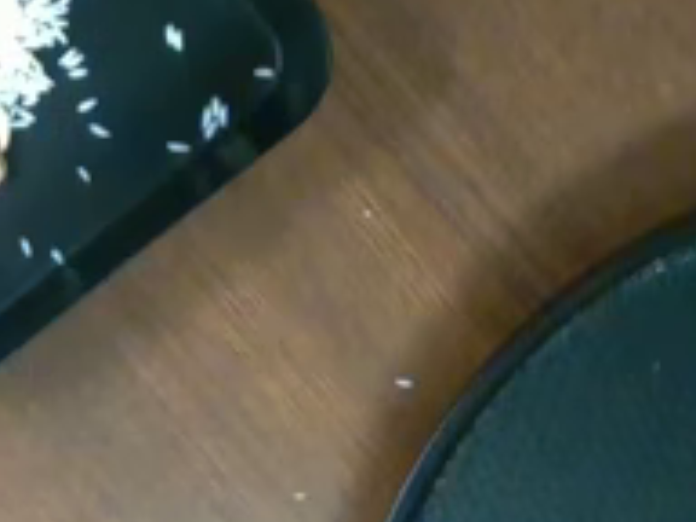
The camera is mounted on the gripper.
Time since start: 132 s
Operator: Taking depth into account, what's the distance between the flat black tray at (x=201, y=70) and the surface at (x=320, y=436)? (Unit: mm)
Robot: That's roughly 126 millimetres.
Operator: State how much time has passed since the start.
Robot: 132 s
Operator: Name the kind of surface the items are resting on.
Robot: They are resting on a brown surface with a wood grain.
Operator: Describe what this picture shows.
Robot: A black tray with rounded corners holds scattered white grains that look like rice, with a dark round-edged object nearby and a few stray bits on the brown surface between them.
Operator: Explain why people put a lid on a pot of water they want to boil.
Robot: A lid traps heat and steam, so the water boils faster.
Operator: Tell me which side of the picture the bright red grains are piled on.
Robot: The grains are white, piled at upper left.
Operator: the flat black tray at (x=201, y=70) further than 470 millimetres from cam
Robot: Nope.
